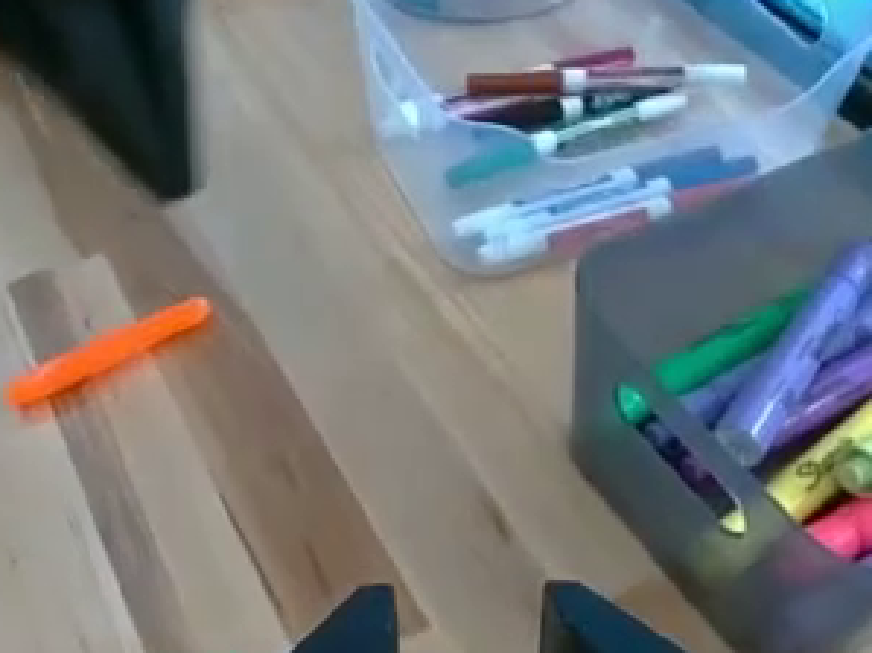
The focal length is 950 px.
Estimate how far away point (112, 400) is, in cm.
37.2
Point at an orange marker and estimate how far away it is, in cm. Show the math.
Location: (132, 339)
Edges: (7, 401), (208, 301)
Span in the image = sqrt((208 - 7)^2 + (401 - 301)^2) = 225 px
True span ≈ 9.0 cm
Depth = focal length * true span / span in the image = 950 * 9.0 / 225 = 38.0 cm
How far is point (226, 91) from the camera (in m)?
0.50
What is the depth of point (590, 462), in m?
0.34
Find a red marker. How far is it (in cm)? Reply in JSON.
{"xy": [867, 526], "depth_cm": 30.9}
